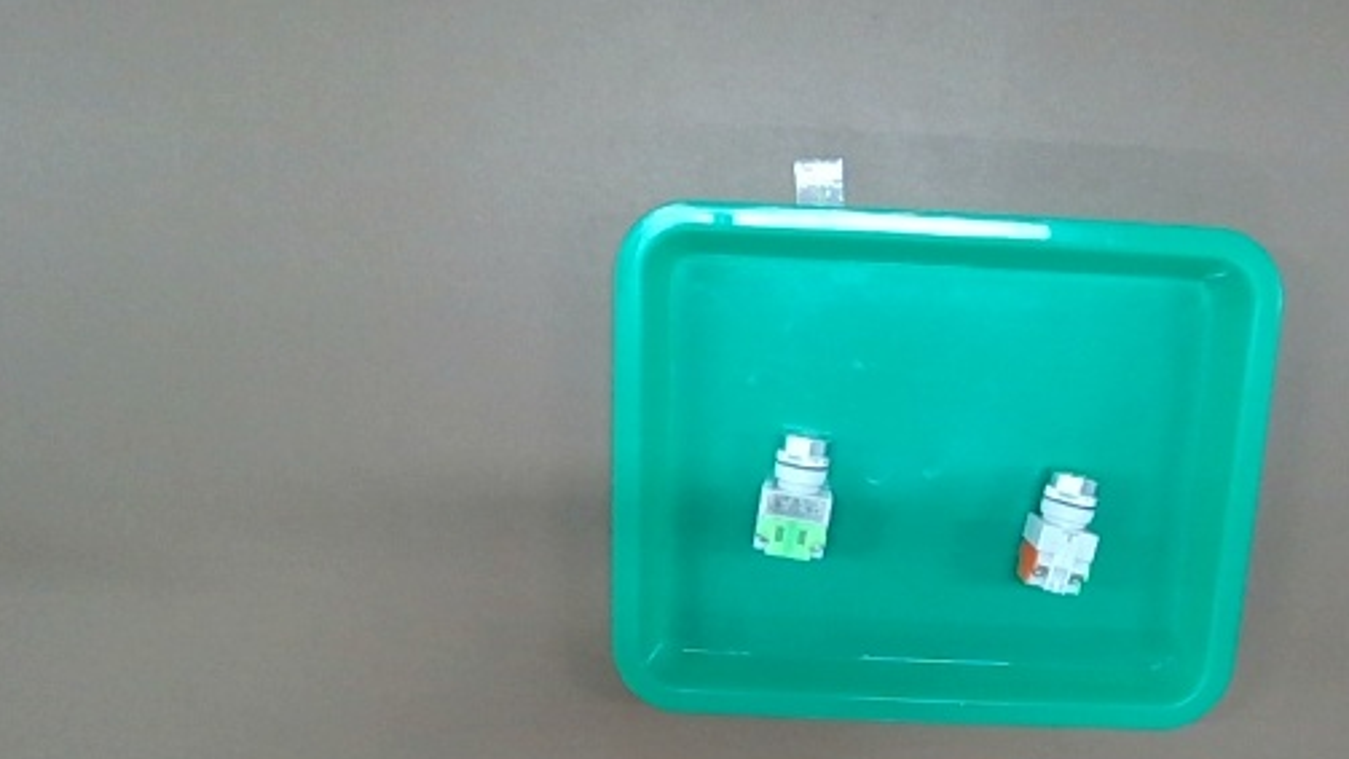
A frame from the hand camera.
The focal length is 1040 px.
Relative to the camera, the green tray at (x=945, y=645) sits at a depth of fifty-eight centimetres.
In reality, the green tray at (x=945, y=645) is thirty-three centimetres wide.
